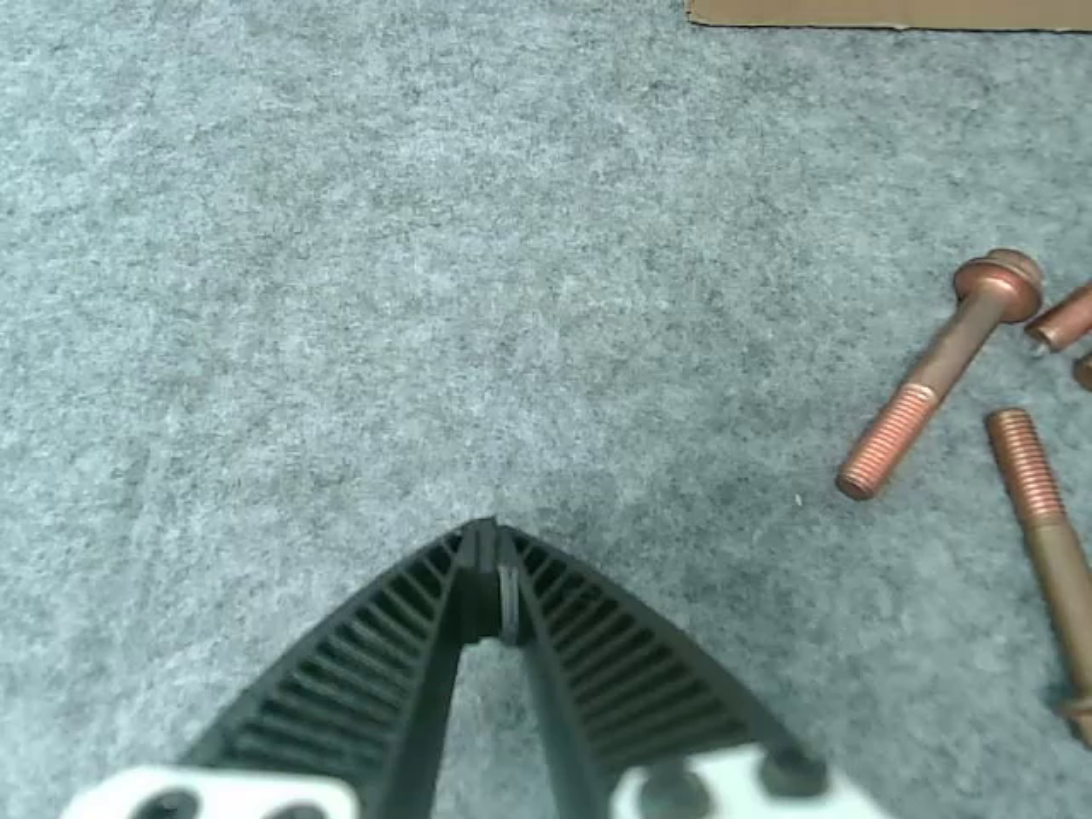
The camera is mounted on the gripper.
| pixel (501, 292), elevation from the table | 0 millimetres |
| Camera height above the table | 171 millimetres |
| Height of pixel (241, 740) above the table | 81 millimetres |
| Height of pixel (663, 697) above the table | 77 millimetres |
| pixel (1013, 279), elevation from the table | 15 millimetres |
